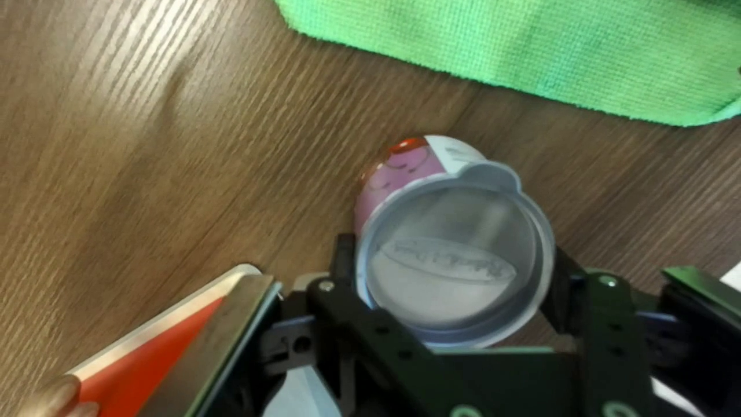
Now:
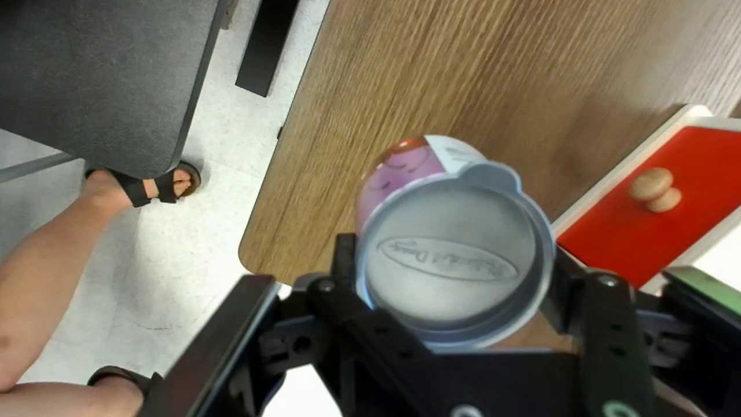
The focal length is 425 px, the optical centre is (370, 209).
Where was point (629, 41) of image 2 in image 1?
[155, 140]
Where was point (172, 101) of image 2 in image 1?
out of view
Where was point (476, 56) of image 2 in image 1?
out of view
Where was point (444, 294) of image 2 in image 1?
moved
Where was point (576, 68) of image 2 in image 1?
[75, 161]
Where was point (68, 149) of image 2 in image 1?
out of view
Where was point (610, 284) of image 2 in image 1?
on the gripper
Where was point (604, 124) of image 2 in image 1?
[134, 245]
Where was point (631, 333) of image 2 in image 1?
on the gripper
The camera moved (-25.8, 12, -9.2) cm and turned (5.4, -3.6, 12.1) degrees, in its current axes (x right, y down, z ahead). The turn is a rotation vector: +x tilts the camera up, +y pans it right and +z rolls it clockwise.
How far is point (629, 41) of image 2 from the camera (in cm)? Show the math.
Match in image 1: (155, 140)
Lens distortion: small
Corrected for the turn = (155, 140) rotated by (-5.4, 3.6, -12.1) degrees = (183, 224)
Parallax in x = 183 - 629 = -446 px
Pixels from centre = 183 - 370 = -187 px
Depth = (focal length * move right - pixels from centre * move ahead) / parallax = (425 * (-25.8) - (-187) * (-9.2)) / (-446) = (-10965 - 1720.4) / (-446) = -12685.4 / (-446) = 28.4 cm
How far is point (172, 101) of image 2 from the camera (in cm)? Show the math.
Match in image 1: out of view, so can't triangulate
Depth ~ 23.9 cm
